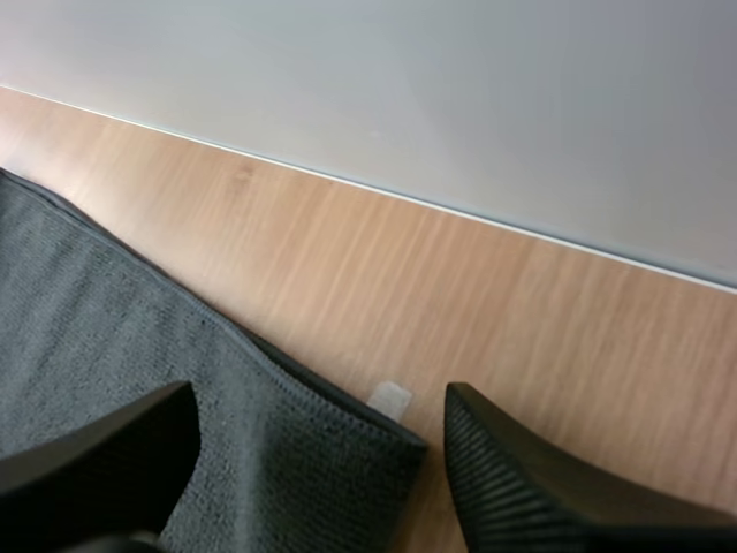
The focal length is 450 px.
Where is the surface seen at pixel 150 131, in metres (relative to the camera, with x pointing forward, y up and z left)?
(0.230, 0.077, 0.116)

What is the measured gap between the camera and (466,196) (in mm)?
141

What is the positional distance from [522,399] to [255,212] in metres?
0.121

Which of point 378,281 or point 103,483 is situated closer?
point 103,483

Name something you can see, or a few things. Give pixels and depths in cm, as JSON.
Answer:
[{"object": "small pale tag", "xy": [390, 399], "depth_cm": 12.8}]

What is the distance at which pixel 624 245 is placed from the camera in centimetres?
11.4

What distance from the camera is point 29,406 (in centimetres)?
19.8

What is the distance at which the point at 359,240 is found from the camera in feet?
0.496

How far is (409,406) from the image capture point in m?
0.125

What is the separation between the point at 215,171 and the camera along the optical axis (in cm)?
19.7

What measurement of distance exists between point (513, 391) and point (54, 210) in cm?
25.9

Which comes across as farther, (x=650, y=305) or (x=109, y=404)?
(x=109, y=404)

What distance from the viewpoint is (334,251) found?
0.154 meters

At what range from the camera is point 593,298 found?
4.50 inches

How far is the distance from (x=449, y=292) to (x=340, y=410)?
47mm

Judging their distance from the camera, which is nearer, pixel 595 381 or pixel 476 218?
pixel 595 381

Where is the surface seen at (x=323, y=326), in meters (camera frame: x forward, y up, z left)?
(0.146, -0.015, 0.016)

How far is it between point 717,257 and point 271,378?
12.8 centimetres
